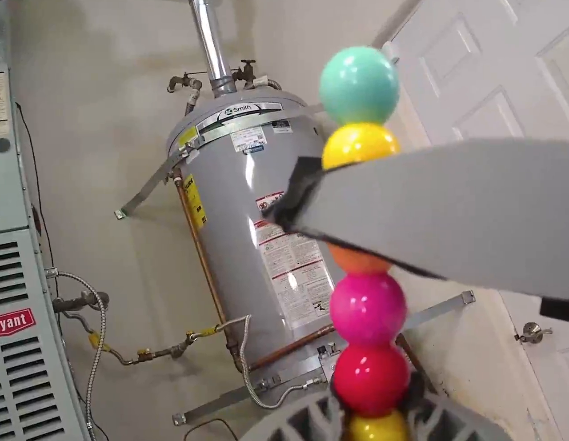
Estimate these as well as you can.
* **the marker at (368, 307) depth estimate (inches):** 3.7
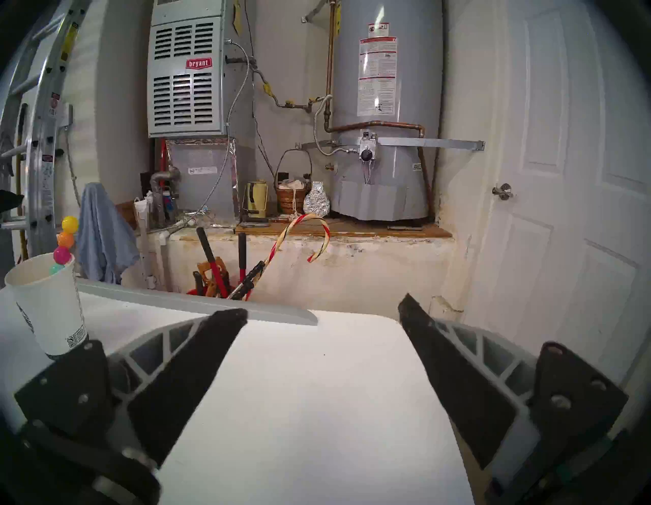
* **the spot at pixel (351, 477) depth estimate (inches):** 5.2
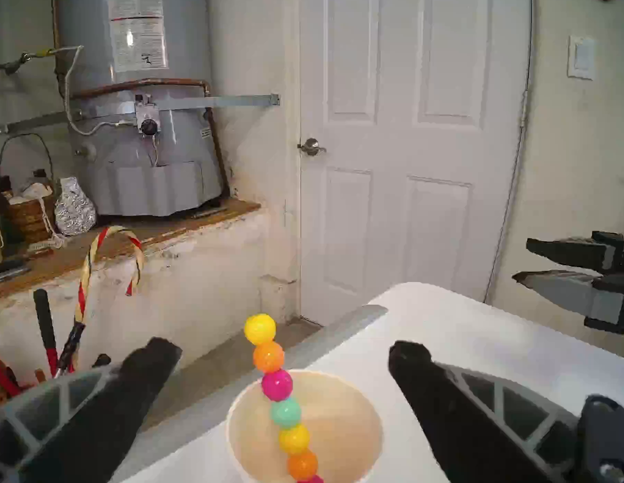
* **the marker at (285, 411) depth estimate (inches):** 6.7
